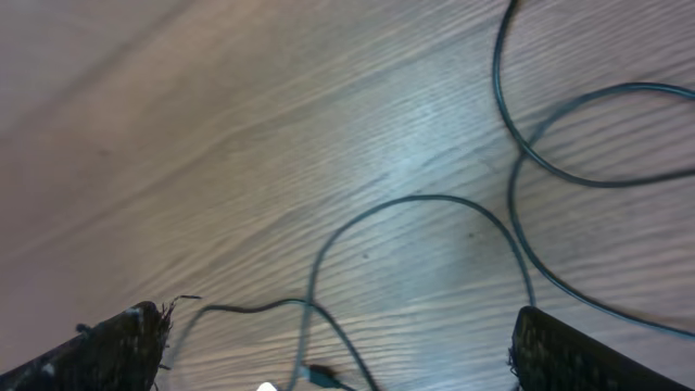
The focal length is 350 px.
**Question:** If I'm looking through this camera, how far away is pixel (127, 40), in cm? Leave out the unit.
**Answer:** 40.9

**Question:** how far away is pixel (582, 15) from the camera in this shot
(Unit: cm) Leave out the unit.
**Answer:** 26.7

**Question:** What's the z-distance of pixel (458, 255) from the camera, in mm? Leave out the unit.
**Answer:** 312

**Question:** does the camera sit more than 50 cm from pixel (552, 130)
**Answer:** no

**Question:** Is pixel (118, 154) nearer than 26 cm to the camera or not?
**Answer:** no

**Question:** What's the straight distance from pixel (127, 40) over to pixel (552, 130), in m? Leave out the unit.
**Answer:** 0.459

